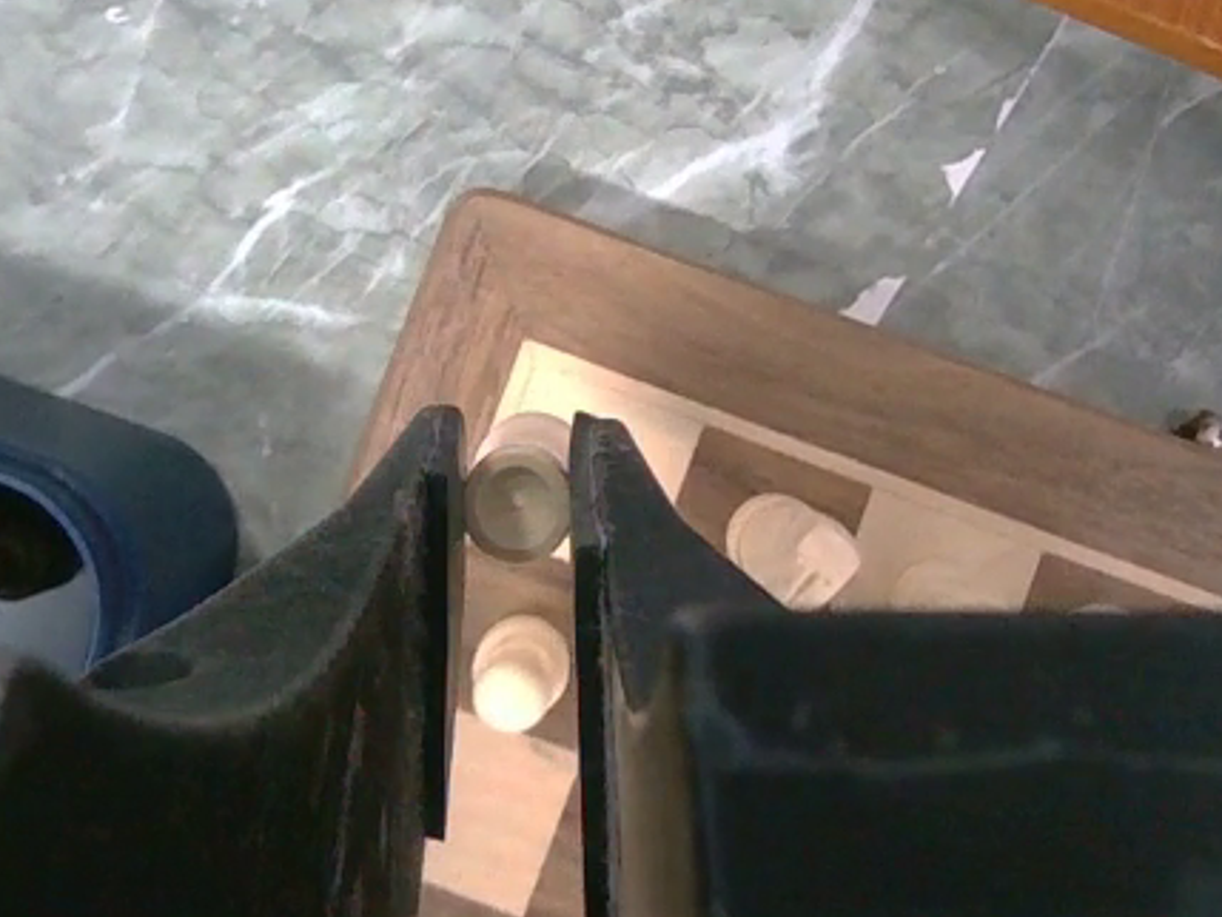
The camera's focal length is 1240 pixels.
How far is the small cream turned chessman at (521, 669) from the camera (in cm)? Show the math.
Actual size ≈ 1.9 cm
Endpoints: (521, 616), (521, 733)
Apparent size = 733 − 616 = 117 px
Distance = focal length × actual size / apparent size = 1240 × 1.9 / 117 = 20.1 cm
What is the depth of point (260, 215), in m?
0.241
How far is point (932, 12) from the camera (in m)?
0.240
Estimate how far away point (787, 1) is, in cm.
24.1
